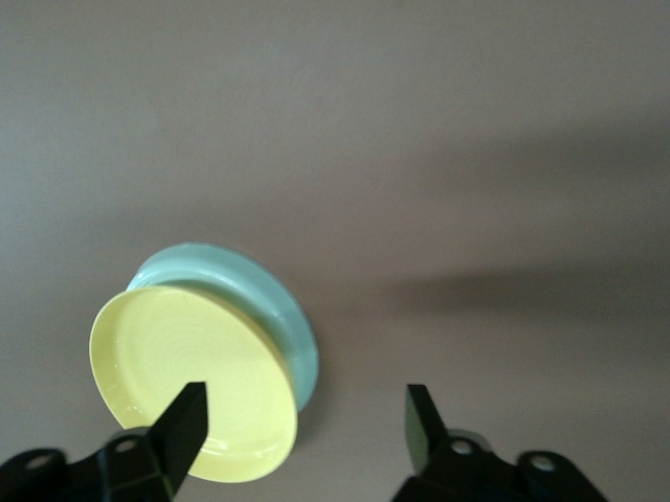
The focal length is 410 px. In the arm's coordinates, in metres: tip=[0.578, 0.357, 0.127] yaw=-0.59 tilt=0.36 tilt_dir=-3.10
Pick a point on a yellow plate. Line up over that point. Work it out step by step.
Yellow plate: at (161, 339)
Going straight down, the gripper lands at: (375, 280)
Gap right in the picture ≈ -0.164 m
Gap up in the picture ≈ -0.058 m
Picture right, in the arm's axes = (cos(yaw), sin(yaw)) = (cos(-0.59), sin(-0.59)) = (0.831, -0.556)
Picture up, in the arm's axes = (-sin(yaw), cos(yaw)) = (0.556, 0.831)
Move = gap right * picture right + gap up * picture up = -0.164 * (0.831, -0.556) + (-0.058) * (0.556, 0.831) = (-0.169, 0.043) m
Goal = tip + move = (0.578, 0.357) + (-0.169, 0.043) = (0.409, 0.400) m
Length of the move = sqrt((-0.169)^2 + 0.043^2) = 0.174 m
Lined up already (within 0.02 m)? 0.174 >= 0.02, so no
